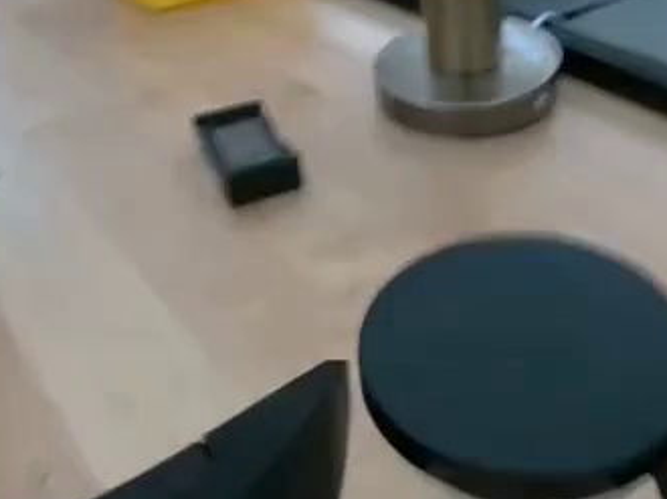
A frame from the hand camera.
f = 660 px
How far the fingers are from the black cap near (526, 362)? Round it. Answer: It measures 3 cm.
